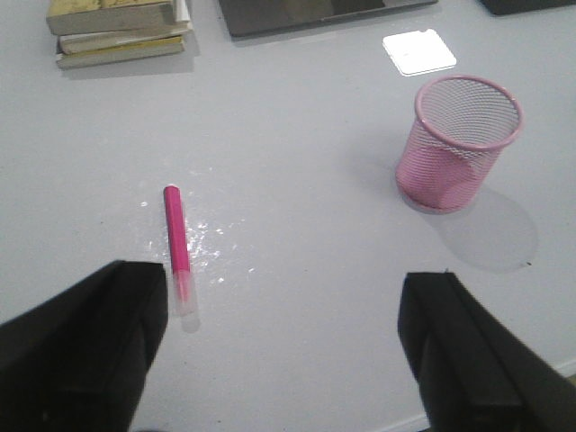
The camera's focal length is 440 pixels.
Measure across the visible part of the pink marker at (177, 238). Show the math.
Physical span ≈ 12.5 cm
Edges: (170, 184), (187, 314)
Span in the image = √((187 - 170)² + (314 - 184)²) = 131 px
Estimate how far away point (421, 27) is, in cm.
60.1
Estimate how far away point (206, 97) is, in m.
0.521
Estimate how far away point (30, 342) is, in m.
0.070
